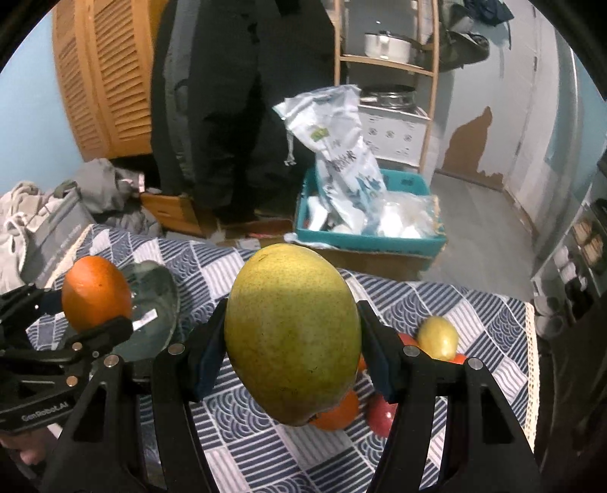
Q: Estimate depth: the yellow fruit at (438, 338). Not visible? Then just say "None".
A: 248 mm
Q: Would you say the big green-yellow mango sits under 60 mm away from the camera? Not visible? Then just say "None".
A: no
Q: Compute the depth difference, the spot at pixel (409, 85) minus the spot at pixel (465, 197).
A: -490 mm
